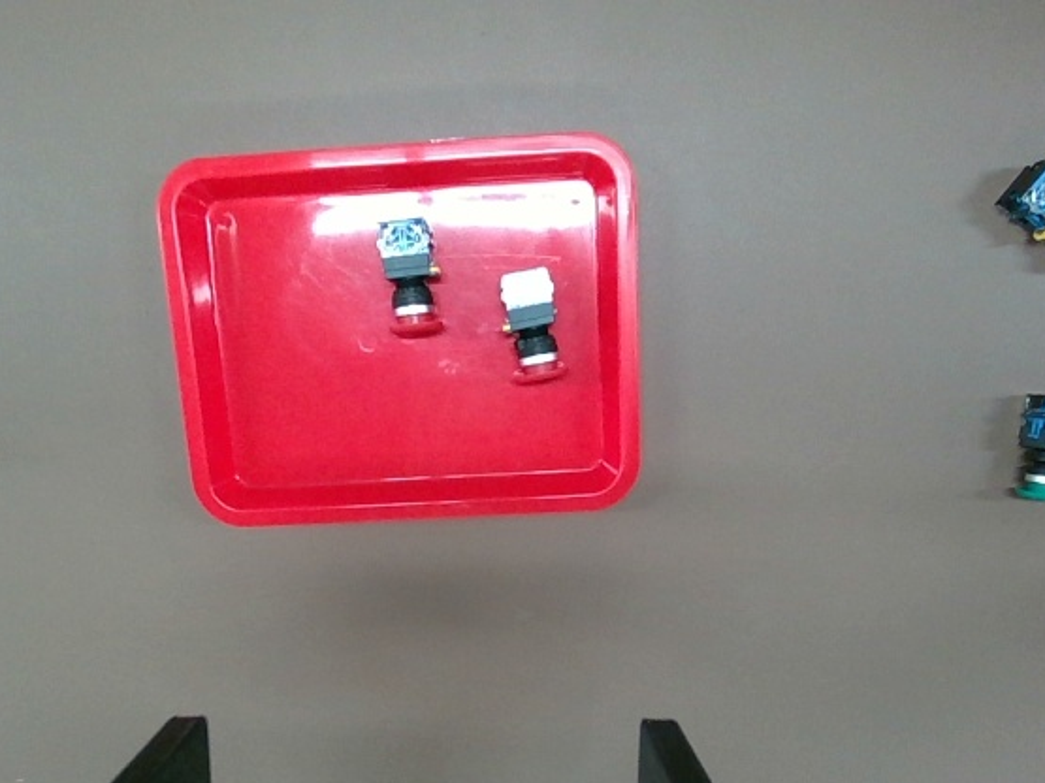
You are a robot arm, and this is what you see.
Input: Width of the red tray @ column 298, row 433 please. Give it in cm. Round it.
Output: 33 cm.
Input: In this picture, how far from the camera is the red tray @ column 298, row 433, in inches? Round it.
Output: 22 in.
